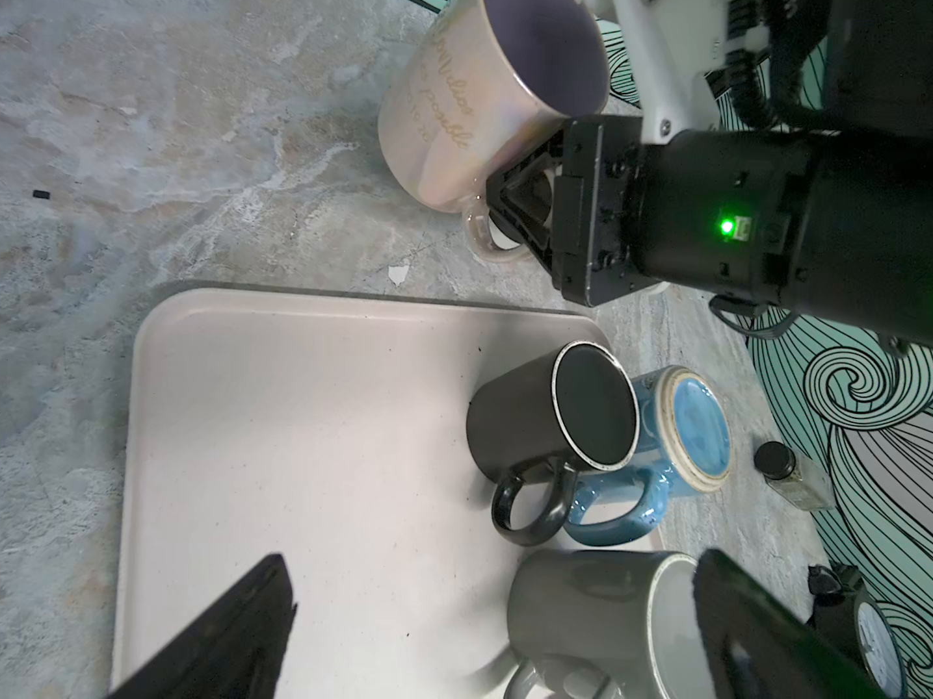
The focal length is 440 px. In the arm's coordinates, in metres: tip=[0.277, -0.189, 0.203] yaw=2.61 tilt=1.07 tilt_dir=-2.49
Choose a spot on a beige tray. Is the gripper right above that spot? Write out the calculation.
Beige tray: pixel (298, 451)
Going straight down, the gripper lands at: (290, 563)
Offset right in the picture ~ -0.006 m
Offset up in the picture ~ 0.056 m
Picture right, in the arm's axes = (cos(yaw), sin(yaw)) = (cos(2.61), sin(2.61)) = (-0.862, 0.507)
Picture up, in the arm's axes = (-sin(yaw), cos(yaw)) = (-0.507, -0.862)
Move = offset right * picture right + offset up * picture up = -0.006 * (-0.862, 0.507) + 0.056 * (-0.507, -0.862) = (-0.023, -0.051) m
New position = tip + move = (0.277, -0.189) + (-0.023, -0.051) = (0.254, -0.240) m
Length of the move = sqrt((-0.023)**2 + (-0.051)**2) = 0.056 m
Lined up (within 0.02 m)? 0.056 >= 0.02, so no
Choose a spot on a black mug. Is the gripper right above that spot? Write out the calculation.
Black mug: pixel (554, 416)
Going straight down, the gripper lands at: (290, 563)
Offset right in the picture ~ 0.118 m
Offset up in the picture ~ 0.073 m
Picture right, in the arm's axes = (cos(yaw), sin(yaw)) = (cos(2.61), sin(2.61)) = (-0.862, 0.507)
Picture up, in the arm's axes = (-sin(yaw), cos(yaw)) = (-0.507, -0.862)
Move = offset right * picture right + offset up * picture up = 0.118 * (-0.862, 0.507) + 0.073 * (-0.507, -0.862) = (-0.139, -0.003) m
New position = tip + move = (0.277, -0.189) + (-0.139, -0.003) = (0.138, -0.192) m
Length of the move = sqrt((-0.139)**2 + (-0.003)**2) = 0.139 m
Lined up (within 0.02 m)? 0.139 >= 0.02, so no
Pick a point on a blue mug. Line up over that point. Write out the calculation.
Blue mug: pixel (684, 459)
Going straight down, the gripper lands at: (290, 563)
Offset right in the picture ~ 0.212 m
Offset up in the picture ~ 0.055 m
Picture right, in the arm's axes = (cos(yaw), sin(yaw)) = (cos(2.61), sin(2.61)) = (-0.862, 0.507)
Picture up, in the arm's axes = (-sin(yaw), cos(yaw)) = (-0.507, -0.862)
Move = offset right * picture right + offset up * picture up = 0.212 * (-0.862, 0.507) + 0.055 * (-0.507, -0.862) = (-0.211, 0.060) m
New position = tip + move = (0.277, -0.189) + (-0.211, 0.060) = (0.066, -0.129) m
Length of the move = sqrt((-0.211)**2 + 0.060**2) = 0.219 m
Lined up already (within 0.02 m)? 0.219 >= 0.02, so no
